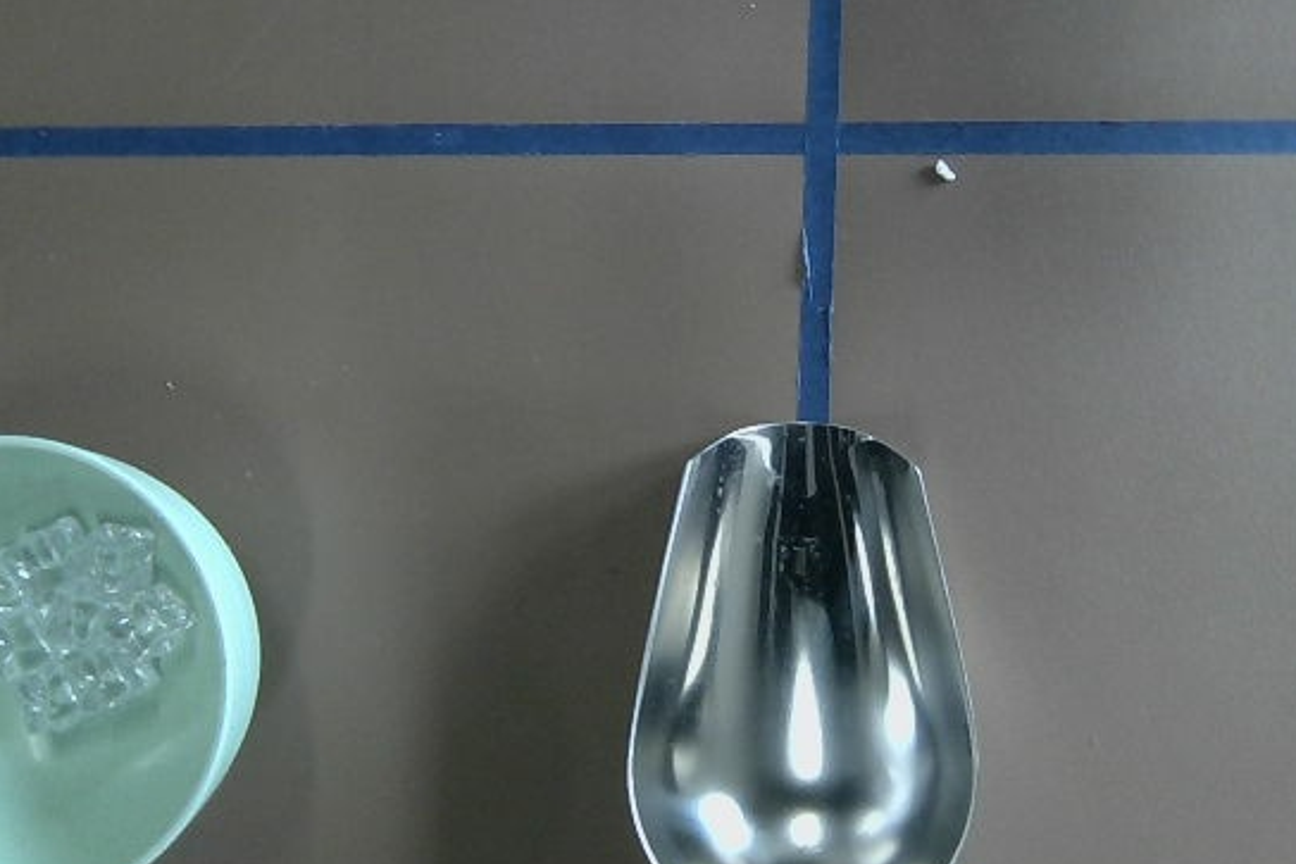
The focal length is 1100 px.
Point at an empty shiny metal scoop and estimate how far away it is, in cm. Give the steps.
Location: (806, 677)
Edge pixels: (642, 666), (968, 709)
Size in pixels = √((968 − 642)² + (709 − 666)²) = 329 px
Real size ≈ 9.5 cm
Depth = focal length × real size / size in pixels = 1100 × 9.5 / 329 = 31.8 cm
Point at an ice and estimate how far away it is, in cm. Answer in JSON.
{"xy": [70, 622], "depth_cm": 35.9}
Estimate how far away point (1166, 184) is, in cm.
33.6
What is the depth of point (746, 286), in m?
0.348
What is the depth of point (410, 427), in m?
0.359
